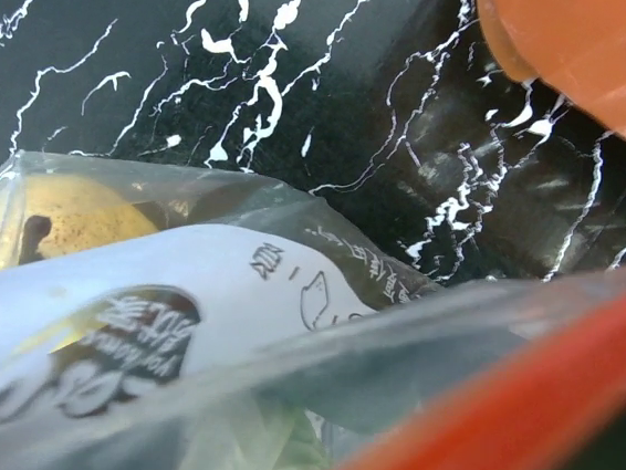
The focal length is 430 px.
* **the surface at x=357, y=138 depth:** 195 millimeters
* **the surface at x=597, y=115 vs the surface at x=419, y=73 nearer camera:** The surface at x=597, y=115
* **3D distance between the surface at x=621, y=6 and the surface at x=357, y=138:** 101 millimeters
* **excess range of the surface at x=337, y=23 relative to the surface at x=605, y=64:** 53 millimeters
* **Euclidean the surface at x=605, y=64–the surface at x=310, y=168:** 114 millimeters
